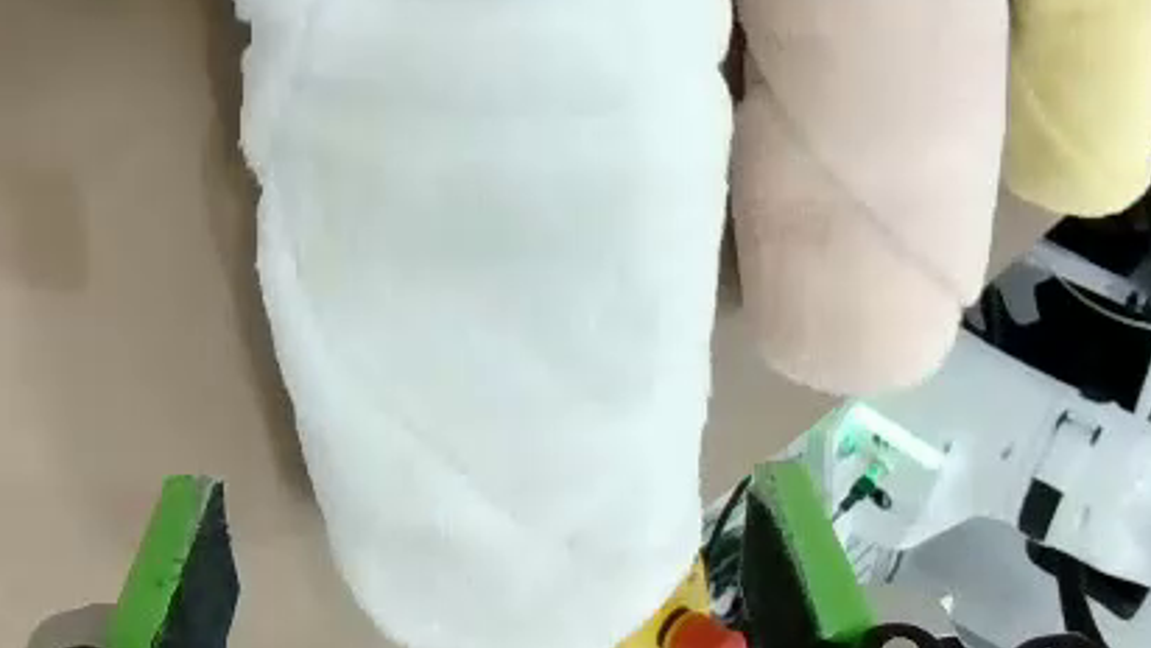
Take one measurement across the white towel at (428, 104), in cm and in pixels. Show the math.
Physical size ≈ 8.2 cm
Endpoints: (241, 126), (722, 71)
Size in pixels = √((722 - 241)² + (126 - 71)²) = 484 px
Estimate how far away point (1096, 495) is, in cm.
58.2
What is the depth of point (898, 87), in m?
0.243
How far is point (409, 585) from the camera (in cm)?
19.1
